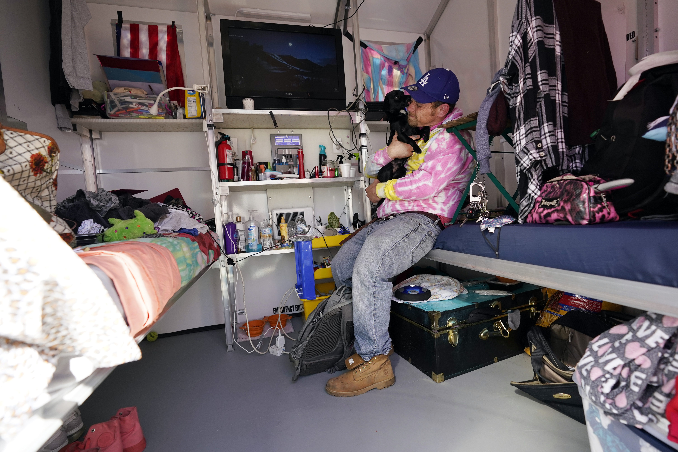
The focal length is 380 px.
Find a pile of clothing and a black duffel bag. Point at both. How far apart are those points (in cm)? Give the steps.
Pile of clothing: at (125, 209), depth ≈ 183.3 cm
Black duffel bag: at (562, 358), depth ≈ 149.7 cm
Difference across the image ≈ 200.7 cm
Depth difference = 183.3 − 149.7 = 33.6 cm
Total distance = √(difference across the image² + depth difference²) = √(200.7² + 33.6²) = 203.5 cm
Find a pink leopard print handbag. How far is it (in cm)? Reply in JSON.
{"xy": [572, 202], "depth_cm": 119.8}
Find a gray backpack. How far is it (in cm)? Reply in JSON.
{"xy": [325, 336], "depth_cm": 176.8}
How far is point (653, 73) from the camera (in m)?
1.144
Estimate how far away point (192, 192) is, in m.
2.561
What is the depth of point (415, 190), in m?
1.838
